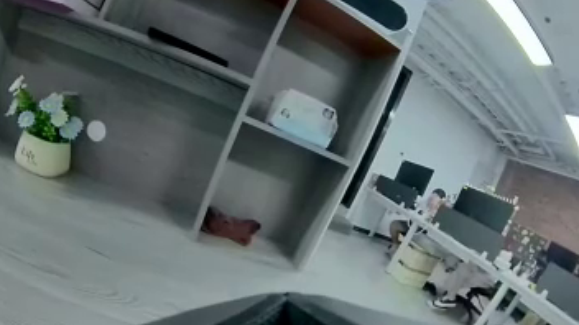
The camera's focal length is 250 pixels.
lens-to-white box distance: 49cm
